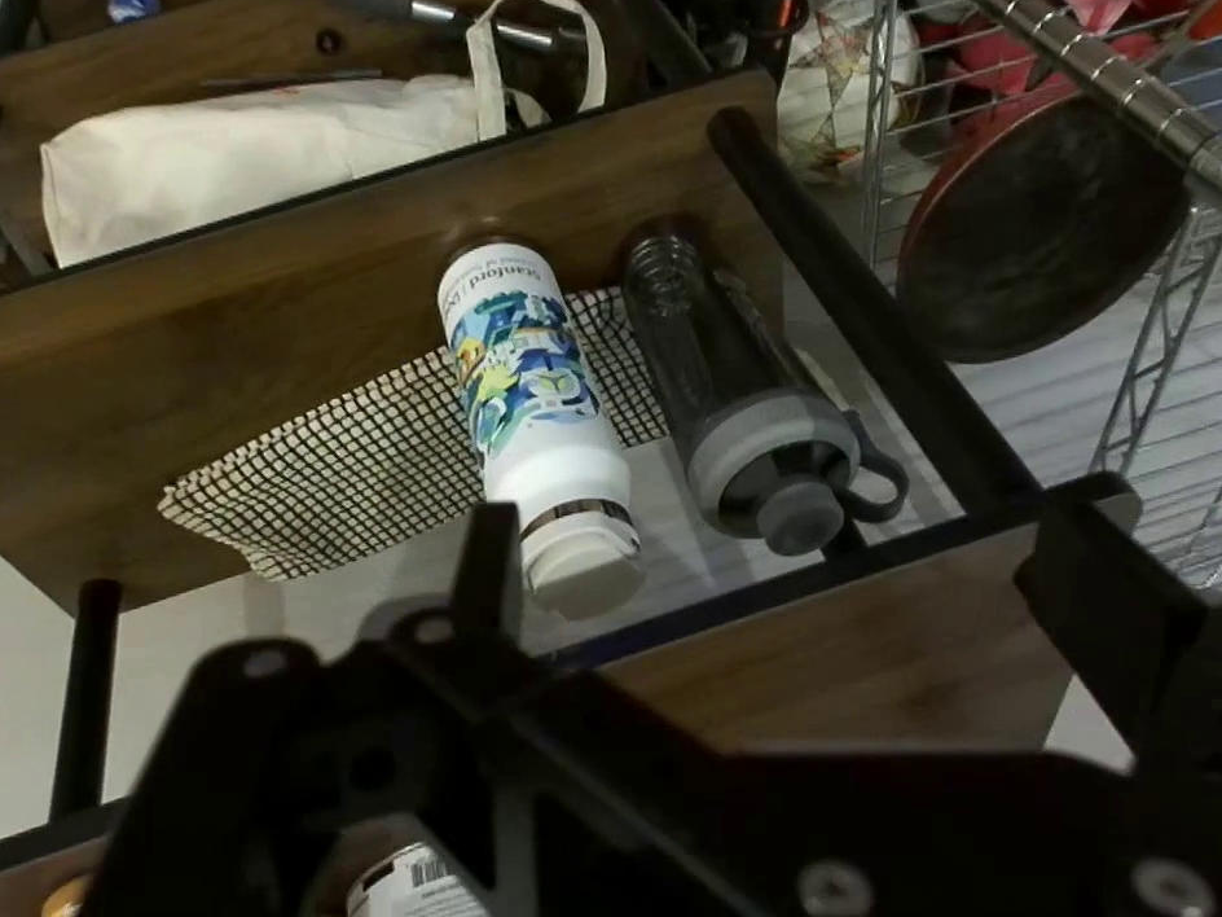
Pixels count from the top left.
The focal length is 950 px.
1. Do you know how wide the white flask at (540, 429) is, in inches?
about 2.7 inches
